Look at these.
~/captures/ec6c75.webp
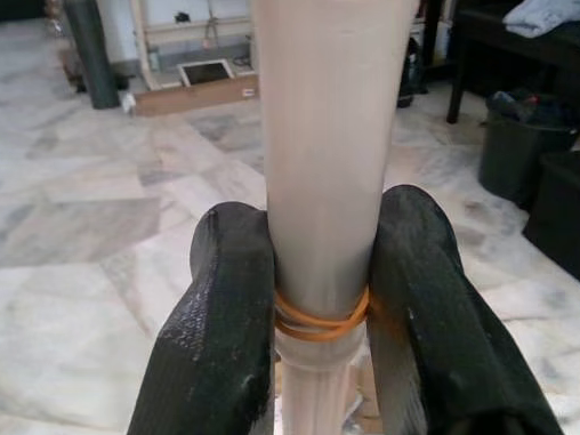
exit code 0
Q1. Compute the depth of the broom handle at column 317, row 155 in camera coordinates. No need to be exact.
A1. 7 cm.

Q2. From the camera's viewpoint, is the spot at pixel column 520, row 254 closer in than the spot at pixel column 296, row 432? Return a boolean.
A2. False

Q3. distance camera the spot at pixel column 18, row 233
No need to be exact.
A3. 131 cm.

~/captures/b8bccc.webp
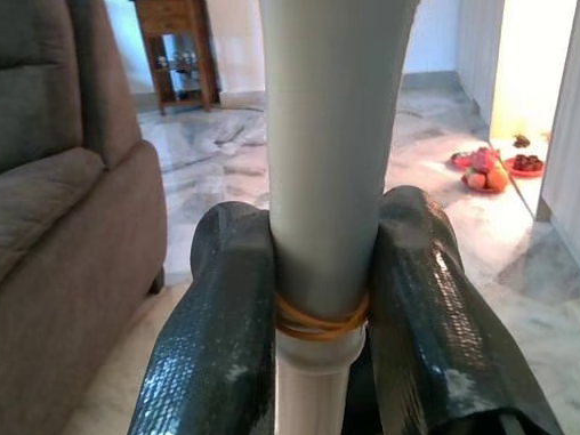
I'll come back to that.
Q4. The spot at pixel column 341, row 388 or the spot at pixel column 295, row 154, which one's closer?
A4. The spot at pixel column 295, row 154.

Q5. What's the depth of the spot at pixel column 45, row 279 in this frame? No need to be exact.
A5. 79 cm.

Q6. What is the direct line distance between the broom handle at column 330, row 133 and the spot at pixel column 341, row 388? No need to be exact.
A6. 7 cm.

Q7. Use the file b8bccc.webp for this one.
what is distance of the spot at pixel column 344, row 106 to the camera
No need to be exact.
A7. 7 cm.

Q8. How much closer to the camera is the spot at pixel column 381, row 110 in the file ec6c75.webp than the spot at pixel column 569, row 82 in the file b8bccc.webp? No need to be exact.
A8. 115 cm.

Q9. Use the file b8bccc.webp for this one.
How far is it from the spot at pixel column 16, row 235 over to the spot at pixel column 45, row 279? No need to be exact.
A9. 9 cm.

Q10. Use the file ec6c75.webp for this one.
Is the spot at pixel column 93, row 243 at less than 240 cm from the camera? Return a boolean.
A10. True

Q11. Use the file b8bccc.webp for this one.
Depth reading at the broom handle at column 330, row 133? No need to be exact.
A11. 7 cm.

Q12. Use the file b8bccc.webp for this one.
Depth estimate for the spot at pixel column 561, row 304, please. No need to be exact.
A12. 114 cm.

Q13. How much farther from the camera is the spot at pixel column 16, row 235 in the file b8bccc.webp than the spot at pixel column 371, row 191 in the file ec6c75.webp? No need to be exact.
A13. 68 cm.

